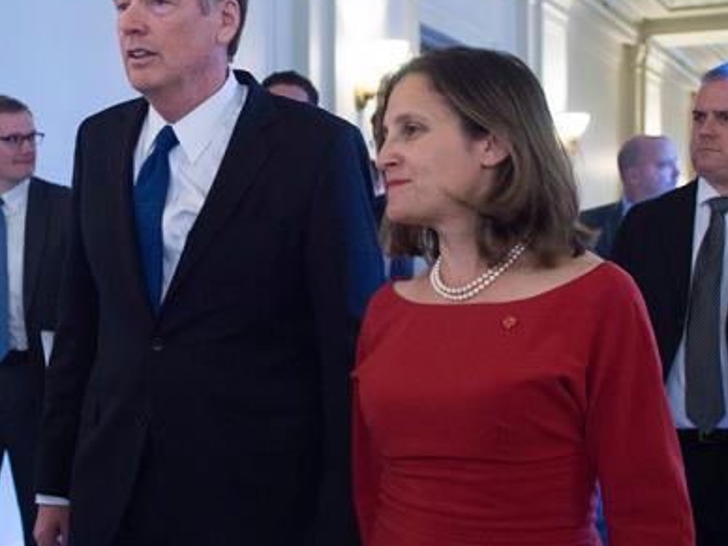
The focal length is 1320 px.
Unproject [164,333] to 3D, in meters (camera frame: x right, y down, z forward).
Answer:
(-0.30, 0.09, 1.99)

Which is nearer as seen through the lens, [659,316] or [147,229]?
[147,229]

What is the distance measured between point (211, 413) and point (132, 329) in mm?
190

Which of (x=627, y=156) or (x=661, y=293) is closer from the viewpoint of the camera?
(x=661, y=293)

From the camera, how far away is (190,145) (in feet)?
6.90

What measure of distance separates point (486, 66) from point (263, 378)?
579 mm

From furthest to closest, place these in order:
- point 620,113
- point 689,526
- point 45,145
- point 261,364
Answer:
1. point 620,113
2. point 45,145
3. point 261,364
4. point 689,526

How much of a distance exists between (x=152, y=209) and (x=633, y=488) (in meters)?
0.89

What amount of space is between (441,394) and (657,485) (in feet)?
0.90

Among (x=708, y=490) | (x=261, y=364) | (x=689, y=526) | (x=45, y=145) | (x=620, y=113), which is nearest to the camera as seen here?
(x=689, y=526)

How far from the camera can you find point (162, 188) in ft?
6.87

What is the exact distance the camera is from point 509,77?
177cm

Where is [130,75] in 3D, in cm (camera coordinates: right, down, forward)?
(-37, -31, 209)

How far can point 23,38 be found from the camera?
484 cm

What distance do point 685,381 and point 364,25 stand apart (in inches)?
207

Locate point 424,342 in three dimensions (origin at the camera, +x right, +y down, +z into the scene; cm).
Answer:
(8, 9, 171)

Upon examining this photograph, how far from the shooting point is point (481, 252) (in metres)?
1.75

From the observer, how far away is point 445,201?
5.79 feet

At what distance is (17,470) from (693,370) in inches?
84.9

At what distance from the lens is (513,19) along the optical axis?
1055 cm

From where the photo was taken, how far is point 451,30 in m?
9.31

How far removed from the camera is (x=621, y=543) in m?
1.60

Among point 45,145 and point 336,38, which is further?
point 336,38
